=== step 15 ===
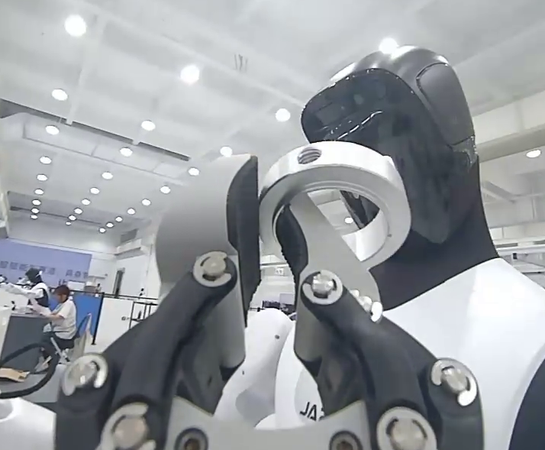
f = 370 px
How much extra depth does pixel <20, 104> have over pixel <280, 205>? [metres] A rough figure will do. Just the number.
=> 6.5
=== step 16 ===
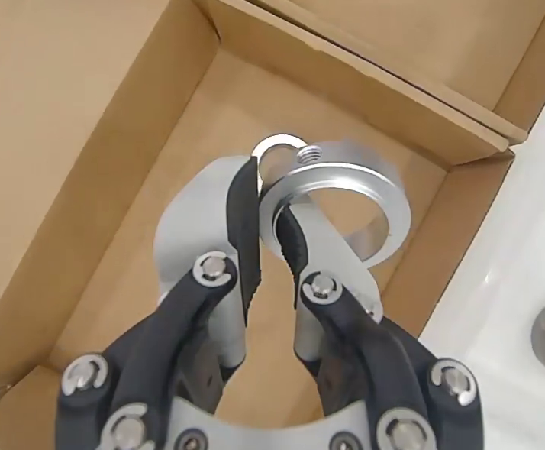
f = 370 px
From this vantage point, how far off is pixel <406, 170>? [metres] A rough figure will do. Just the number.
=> 0.3
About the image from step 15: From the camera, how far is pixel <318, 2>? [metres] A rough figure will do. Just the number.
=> 4.4
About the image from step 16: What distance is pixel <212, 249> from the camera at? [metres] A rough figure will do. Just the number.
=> 0.1
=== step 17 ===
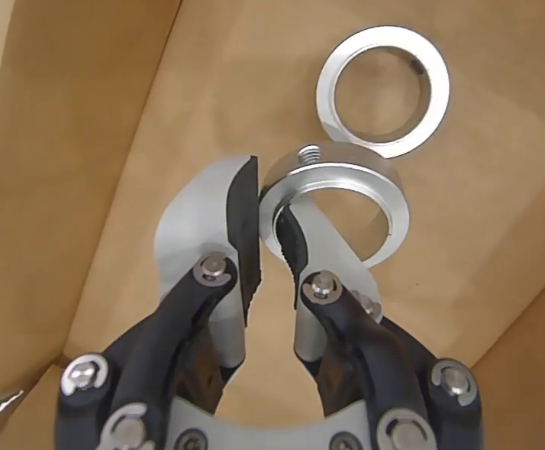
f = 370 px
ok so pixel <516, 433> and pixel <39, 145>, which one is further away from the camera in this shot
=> pixel <516, 433>
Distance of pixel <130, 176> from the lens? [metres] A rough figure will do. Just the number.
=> 0.2
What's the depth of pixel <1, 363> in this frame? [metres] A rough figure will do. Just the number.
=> 0.2
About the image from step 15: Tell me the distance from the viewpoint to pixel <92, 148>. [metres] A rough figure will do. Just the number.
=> 7.5
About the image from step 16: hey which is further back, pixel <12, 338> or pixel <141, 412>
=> pixel <12, 338>
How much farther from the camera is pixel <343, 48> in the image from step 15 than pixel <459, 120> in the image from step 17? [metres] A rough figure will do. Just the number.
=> 4.9
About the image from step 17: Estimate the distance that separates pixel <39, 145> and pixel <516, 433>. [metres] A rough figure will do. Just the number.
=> 0.2
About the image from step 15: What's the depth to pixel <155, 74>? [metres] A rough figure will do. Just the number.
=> 5.7
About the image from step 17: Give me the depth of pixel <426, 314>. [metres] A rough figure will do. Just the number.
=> 0.2
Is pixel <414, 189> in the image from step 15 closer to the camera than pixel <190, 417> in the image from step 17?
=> no
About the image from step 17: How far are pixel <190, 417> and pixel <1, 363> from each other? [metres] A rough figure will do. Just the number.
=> 0.2
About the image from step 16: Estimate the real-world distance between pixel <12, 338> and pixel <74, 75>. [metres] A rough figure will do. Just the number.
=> 0.2
